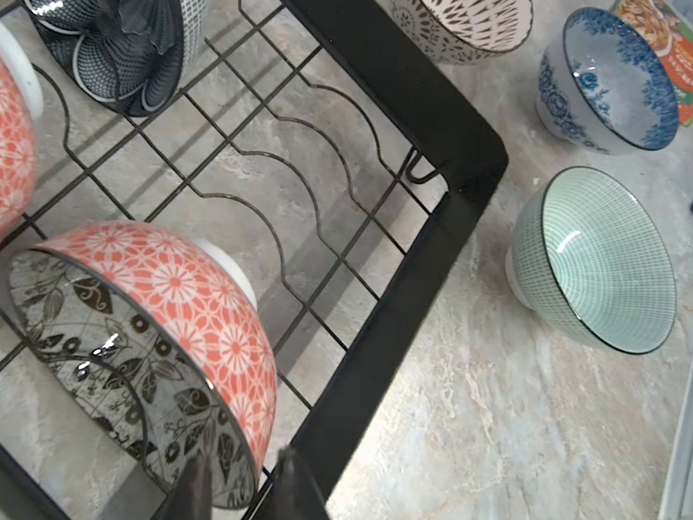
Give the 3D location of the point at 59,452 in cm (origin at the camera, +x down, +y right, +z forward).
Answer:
(8.2, -13.0, 20.1)

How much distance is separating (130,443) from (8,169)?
0.428ft

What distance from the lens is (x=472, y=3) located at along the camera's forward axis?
0.386m

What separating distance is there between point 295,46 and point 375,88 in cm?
6.1

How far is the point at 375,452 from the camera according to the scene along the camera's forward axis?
11.29 inches

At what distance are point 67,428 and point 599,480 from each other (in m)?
0.339

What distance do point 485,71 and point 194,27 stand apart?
0.296 meters

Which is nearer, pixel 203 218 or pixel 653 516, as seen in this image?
pixel 203 218

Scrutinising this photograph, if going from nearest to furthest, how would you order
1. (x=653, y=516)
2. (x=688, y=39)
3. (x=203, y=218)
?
(x=203, y=218) → (x=653, y=516) → (x=688, y=39)

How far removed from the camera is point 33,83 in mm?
160

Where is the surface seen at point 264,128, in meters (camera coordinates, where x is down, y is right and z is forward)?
(-0.077, -0.053, 0.288)

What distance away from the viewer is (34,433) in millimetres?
196

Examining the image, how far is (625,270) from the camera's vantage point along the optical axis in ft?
1.245

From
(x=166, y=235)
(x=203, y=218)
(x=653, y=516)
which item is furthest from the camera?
(x=653, y=516)

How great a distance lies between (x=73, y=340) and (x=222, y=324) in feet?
0.346

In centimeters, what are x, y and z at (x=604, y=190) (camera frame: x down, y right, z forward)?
(-4.7, 17.1, 36.6)

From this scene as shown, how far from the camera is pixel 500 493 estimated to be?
1.070ft

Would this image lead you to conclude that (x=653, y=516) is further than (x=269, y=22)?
Yes

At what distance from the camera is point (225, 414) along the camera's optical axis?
13.1 cm

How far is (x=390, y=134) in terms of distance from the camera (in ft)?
1.123

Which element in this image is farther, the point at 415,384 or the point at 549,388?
the point at 549,388

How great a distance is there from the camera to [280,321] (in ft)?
0.884

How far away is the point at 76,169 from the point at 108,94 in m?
0.043
